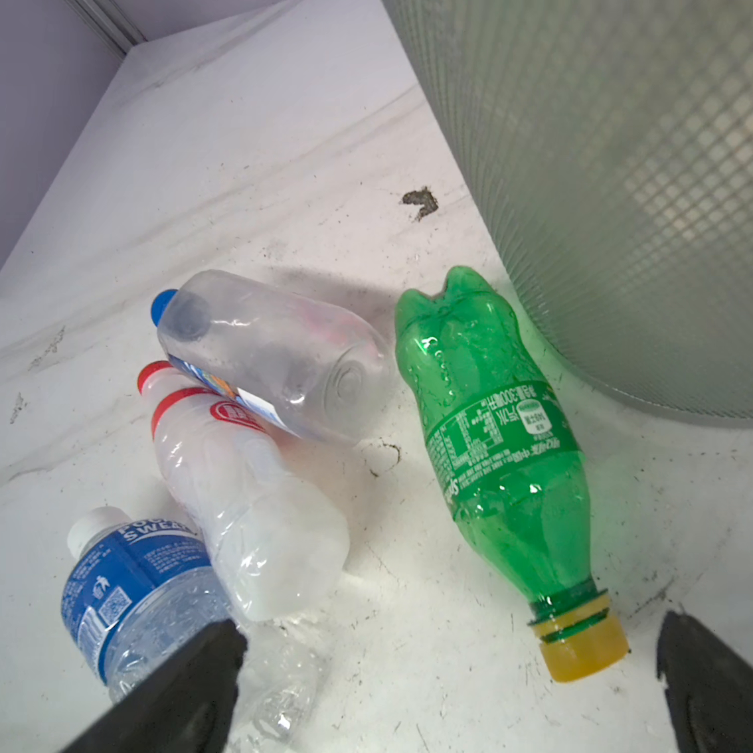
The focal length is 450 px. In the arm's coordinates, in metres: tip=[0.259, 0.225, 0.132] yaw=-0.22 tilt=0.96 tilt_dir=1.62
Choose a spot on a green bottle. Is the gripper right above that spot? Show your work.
Green bottle: pixel (499, 441)
Spot straight below the gripper: (524, 633)
Offset right in the image ≈ 0.000 m
Offset up in the image ≈ 0.060 m
Image right, in the arm's axes = (cos(yaw), sin(yaw)) = (cos(-0.22), sin(-0.22)) = (0.976, -0.218)
Image up, in the arm's axes = (-sin(yaw), cos(yaw)) = (0.218, 0.976)
Move = offset right · image right + offset up · image up = 0.000 · (0.976, -0.218) + 0.060 · (0.218, 0.976) = (0.013, 0.059) m
Goal = tip + move = (0.259, 0.225) + (0.013, 0.059) = (0.272, 0.284) m
Distance to move = √(0.013² + 0.059²) = 0.060 m
Lined up (within 0.02 m)? 0.060 ≥ 0.02, so no
